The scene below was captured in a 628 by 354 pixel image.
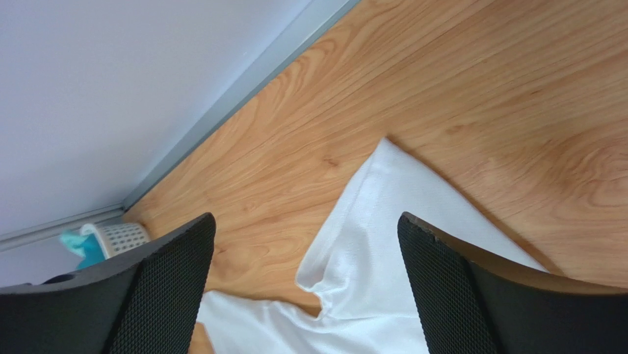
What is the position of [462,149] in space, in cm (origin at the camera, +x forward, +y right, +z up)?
(18.3, 8.9, 1.5)

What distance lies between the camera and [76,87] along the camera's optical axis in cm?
24.8

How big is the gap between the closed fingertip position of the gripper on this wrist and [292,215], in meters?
0.160

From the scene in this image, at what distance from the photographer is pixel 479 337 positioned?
7.8 centimetres

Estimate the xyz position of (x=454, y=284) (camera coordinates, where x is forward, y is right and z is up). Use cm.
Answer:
(9.1, 4.2, -3.1)

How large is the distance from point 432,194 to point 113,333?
0.181 meters

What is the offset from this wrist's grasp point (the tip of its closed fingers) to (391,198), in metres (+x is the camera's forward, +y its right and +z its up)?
(0.074, 0.058, 0.001)

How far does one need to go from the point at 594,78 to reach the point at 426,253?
0.369 feet

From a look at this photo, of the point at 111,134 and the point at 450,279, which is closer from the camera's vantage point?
the point at 450,279

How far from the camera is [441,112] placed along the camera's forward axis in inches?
7.35

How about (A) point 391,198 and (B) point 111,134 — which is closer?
(A) point 391,198

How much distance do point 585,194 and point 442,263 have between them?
0.345ft

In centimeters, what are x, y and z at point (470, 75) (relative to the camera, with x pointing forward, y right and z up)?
(17.1, 8.8, 5.5)

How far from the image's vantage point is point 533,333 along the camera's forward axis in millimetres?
60

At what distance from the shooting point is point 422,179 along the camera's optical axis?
8.02 inches

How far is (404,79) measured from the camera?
19.7 cm

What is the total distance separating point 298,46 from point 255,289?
290 millimetres

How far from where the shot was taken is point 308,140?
26.8 cm

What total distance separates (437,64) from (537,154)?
71mm

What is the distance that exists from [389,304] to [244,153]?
0.204m

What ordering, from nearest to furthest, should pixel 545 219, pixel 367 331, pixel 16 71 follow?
pixel 545 219, pixel 16 71, pixel 367 331

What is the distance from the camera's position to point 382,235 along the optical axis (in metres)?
0.238

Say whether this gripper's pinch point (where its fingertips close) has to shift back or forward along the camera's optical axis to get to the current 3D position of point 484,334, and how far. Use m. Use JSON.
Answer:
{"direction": "back", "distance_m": 0.074}

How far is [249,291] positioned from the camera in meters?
0.407

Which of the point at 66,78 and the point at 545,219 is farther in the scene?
the point at 66,78

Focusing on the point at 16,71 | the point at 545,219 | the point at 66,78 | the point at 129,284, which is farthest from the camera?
the point at 66,78

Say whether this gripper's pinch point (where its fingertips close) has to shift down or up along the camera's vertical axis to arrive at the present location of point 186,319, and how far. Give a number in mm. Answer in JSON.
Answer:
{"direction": "down", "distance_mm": 34}
